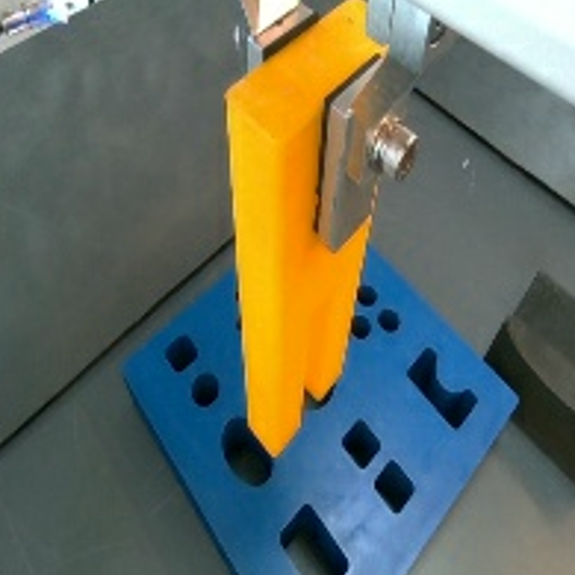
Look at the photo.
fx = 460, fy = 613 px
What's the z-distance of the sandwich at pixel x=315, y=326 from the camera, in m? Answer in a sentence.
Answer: I'd need a view that shows the sandwich, and this one doesn't.
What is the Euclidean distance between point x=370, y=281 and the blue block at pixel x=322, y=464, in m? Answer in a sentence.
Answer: Between point x=370, y=281 and the blue block at pixel x=322, y=464, the distance is 0.137 m.
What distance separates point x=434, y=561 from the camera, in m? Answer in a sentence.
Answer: Seen from the camera, point x=434, y=561 lies at a depth of 0.359 m.
